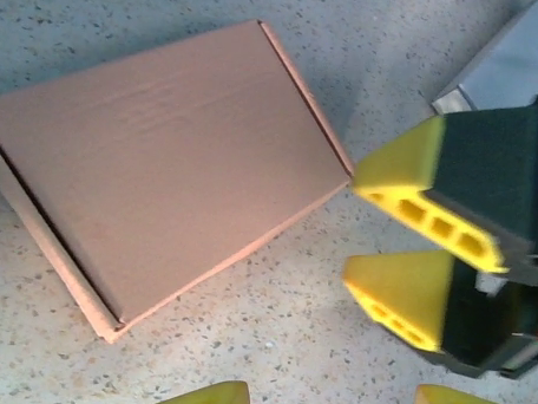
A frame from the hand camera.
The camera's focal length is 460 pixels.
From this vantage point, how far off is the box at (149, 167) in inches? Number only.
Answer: 7.9
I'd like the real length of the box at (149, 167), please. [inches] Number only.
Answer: 6.0
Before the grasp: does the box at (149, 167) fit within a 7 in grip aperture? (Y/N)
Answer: Y
